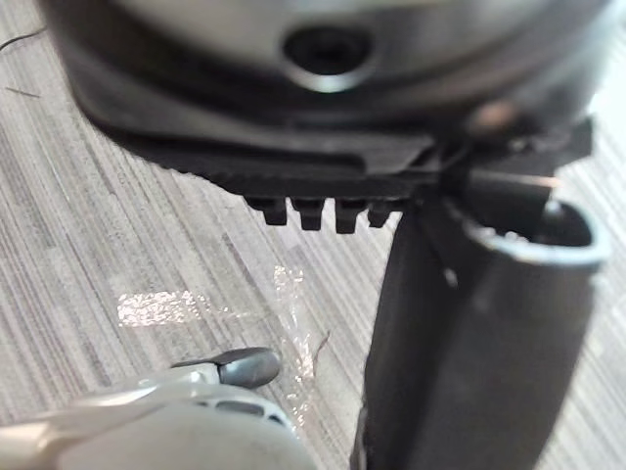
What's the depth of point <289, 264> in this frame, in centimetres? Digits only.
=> 60.8
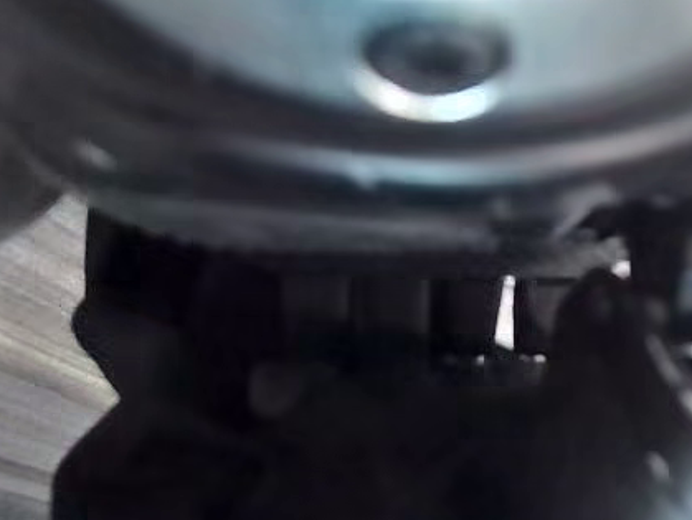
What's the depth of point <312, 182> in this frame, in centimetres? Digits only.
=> 5.3
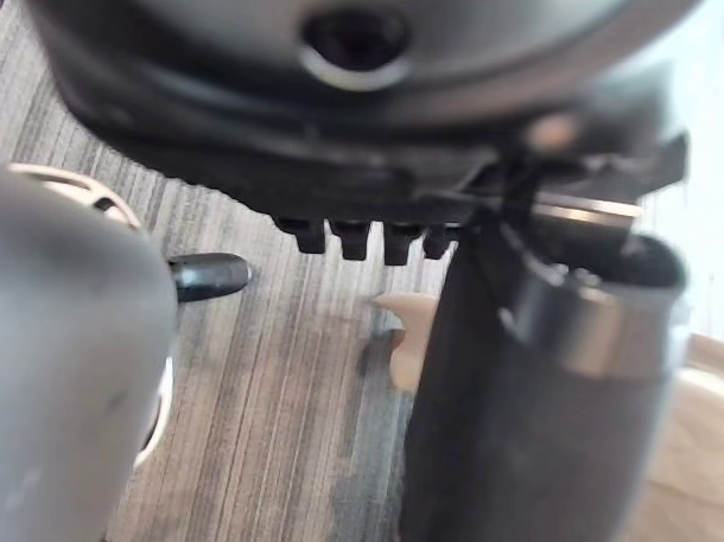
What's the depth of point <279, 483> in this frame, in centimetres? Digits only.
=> 60.3
